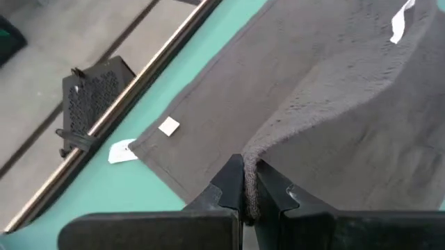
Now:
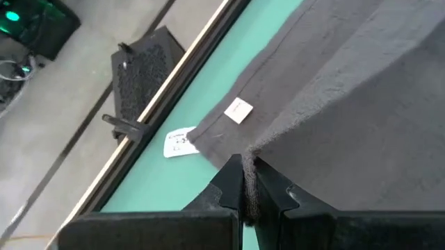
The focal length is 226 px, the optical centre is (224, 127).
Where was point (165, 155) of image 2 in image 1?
[110, 162]
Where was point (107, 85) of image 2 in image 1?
[55, 106]
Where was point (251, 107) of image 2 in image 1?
[178, 124]
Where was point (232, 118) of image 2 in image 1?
[164, 132]
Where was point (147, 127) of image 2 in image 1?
[95, 139]
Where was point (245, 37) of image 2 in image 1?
[178, 73]
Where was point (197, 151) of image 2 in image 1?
[136, 158]
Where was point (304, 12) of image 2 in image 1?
[219, 59]
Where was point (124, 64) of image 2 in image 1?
[76, 87]
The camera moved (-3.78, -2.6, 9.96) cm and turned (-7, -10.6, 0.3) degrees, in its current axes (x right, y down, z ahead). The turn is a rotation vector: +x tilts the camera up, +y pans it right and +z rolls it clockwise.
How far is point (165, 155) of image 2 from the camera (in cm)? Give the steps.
Match in image 1: (110, 162)
Lens distortion: small
With the camera's turn undone = (110, 162) rotated by (7, 10.6, -0.3) degrees = (160, 133)
Disparity in y = 133 - 155 = -22 px
Pixels from centre = 133 - 127 = 6 px
Depth = (focal length · move down - pixels from centre · move ahead) / disparity = (226 · (-2.6) - 6 · 9.96) / (-22) = (-587.6 - 59.76) / (-22) = -647.36 / (-22) = 29.4 cm
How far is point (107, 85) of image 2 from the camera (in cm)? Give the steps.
Match in image 1: (55, 106)
Lens distortion: small
With the camera's turn undone = (55, 106) rotated by (7, 10.6, -0.3) degrees = (110, 82)
Disparity in x = 110 - 107 = 3 px, too small to triangulate
Estimated depth ≈ 163.4 cm
